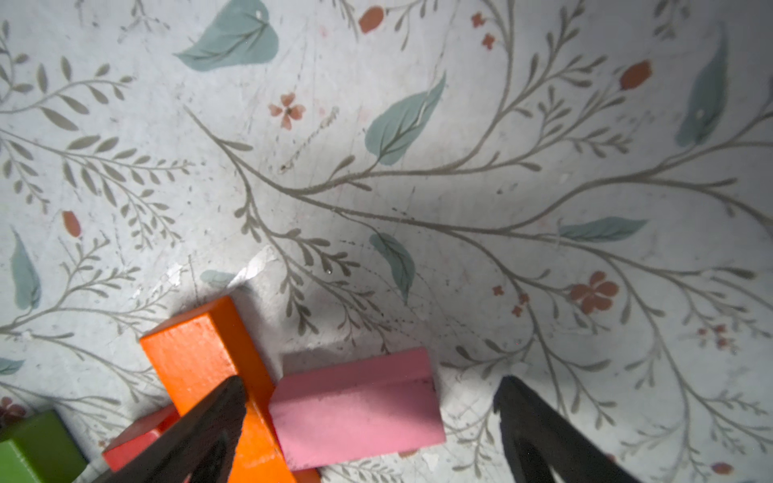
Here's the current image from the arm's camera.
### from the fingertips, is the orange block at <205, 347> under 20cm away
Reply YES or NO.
YES.

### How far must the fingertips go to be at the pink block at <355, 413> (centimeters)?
About 1.1cm.

